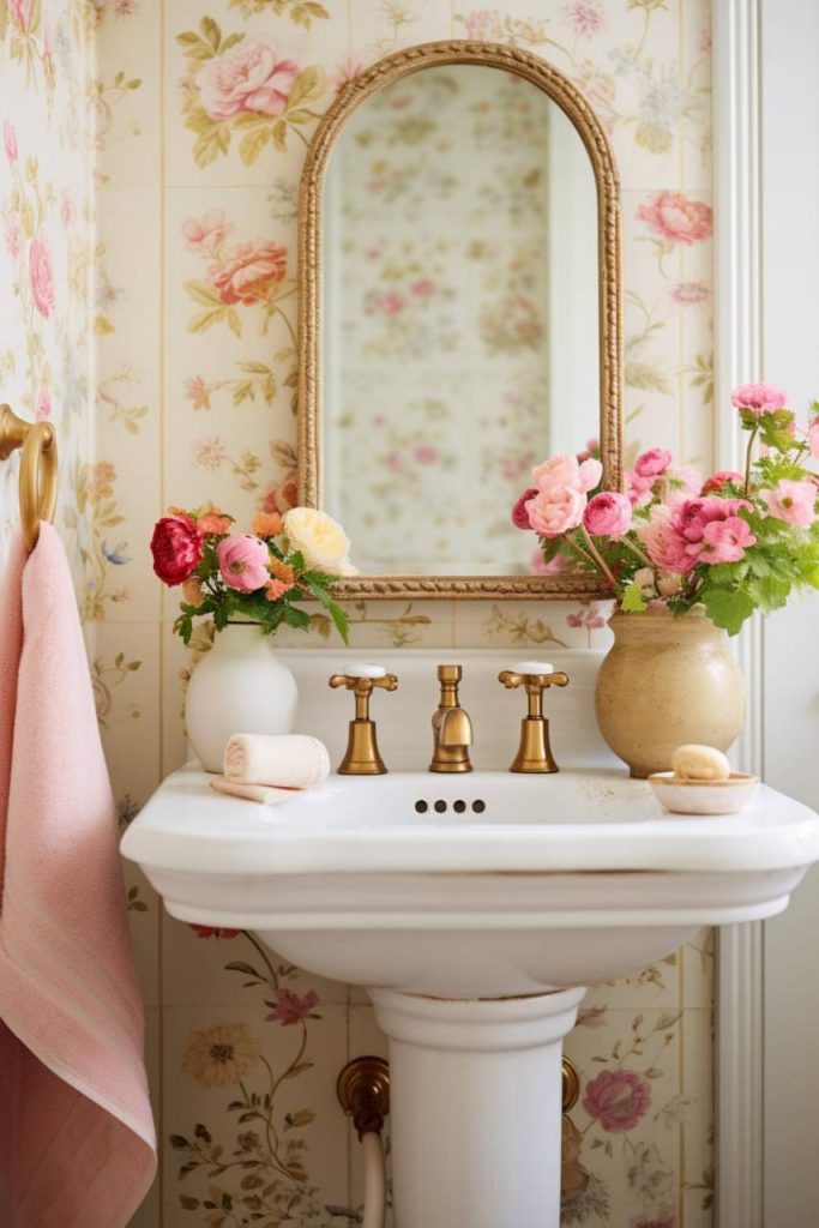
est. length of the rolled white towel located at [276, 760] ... 0.1 meters
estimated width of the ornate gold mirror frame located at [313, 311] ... 0.3 meters
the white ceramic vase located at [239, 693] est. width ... 0.1 meters
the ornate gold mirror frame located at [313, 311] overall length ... 0.6 meters
